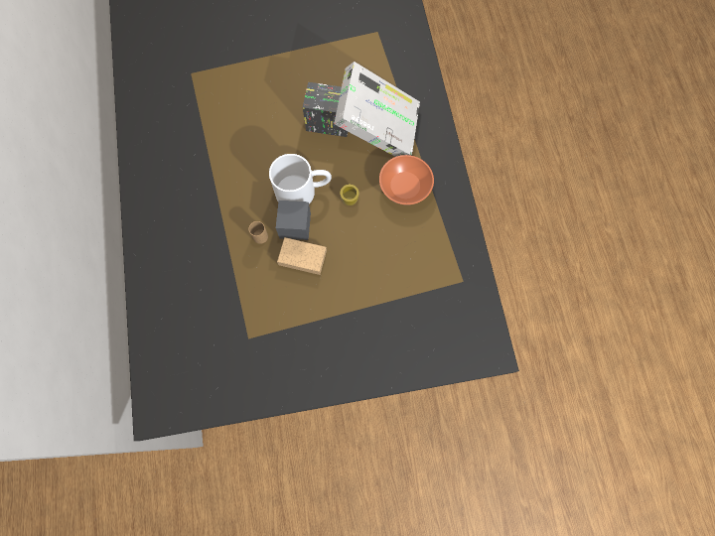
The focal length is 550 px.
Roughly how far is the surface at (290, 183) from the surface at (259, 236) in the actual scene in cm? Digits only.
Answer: 14
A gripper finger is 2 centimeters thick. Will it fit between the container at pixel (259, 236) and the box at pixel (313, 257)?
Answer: yes
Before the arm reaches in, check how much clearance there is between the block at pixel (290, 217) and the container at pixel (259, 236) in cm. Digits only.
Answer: 2
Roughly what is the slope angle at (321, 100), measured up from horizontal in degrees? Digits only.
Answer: 0
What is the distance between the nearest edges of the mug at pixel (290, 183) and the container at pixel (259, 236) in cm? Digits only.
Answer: 6
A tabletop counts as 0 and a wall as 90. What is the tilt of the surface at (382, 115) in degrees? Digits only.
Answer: 35
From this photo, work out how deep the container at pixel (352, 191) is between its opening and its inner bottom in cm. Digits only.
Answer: 2
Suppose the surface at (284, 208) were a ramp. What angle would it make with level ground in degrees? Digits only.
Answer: 0
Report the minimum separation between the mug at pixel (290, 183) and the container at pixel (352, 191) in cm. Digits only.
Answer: 3
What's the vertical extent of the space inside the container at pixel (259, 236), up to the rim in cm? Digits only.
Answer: 4
